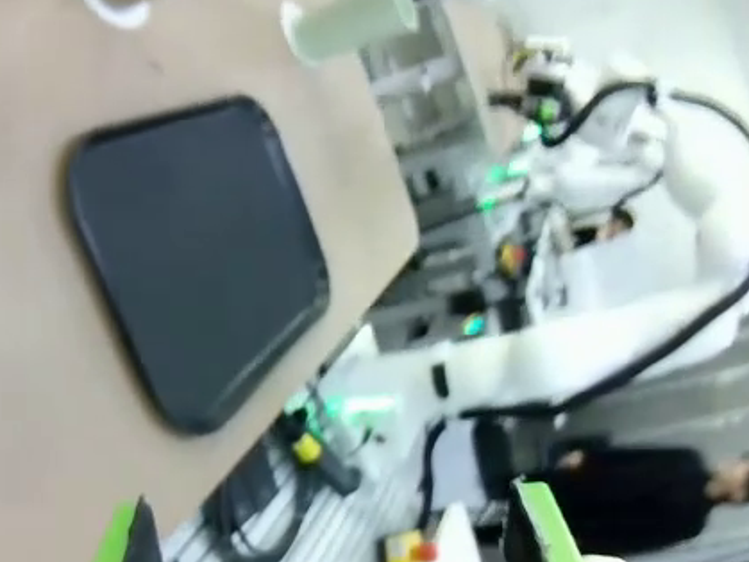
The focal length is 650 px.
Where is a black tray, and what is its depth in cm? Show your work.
Position in the image: (186, 204)
Endpoints: (153, 119), (254, 387)
Apparent span = sqrt((254 - 153)^2 + (387 - 119)^2) = 286 px
Actual span: about 26.2 cm
Distance from the camera = focal length * actual span / apparent span = 650 * 26.2 / 286 = 59.5 cm
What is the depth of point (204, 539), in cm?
71.5
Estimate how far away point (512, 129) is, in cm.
254.2
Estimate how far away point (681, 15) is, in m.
3.962
